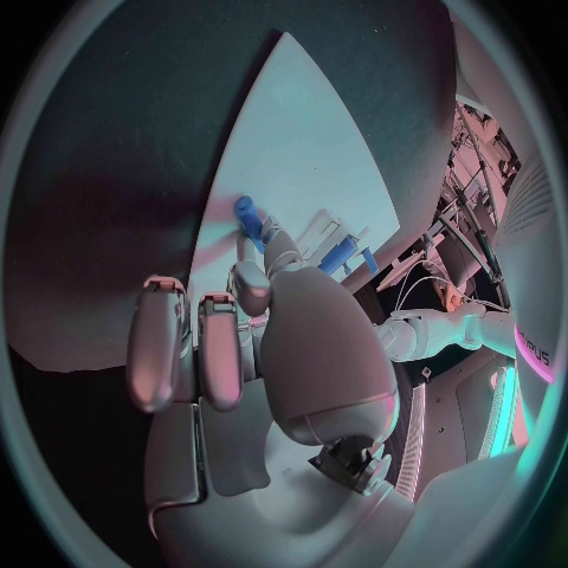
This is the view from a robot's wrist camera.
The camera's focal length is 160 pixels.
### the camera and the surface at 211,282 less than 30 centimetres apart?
Yes.

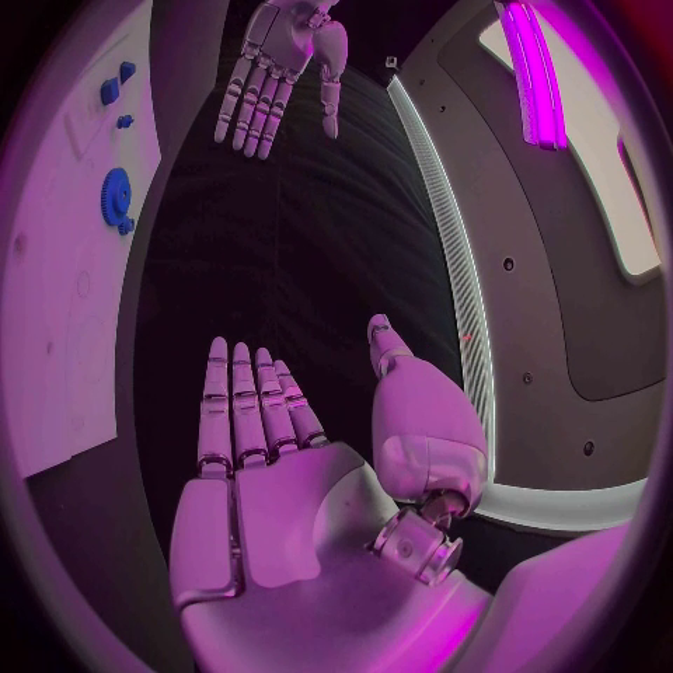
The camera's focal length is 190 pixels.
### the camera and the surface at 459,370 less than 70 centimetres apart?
No.

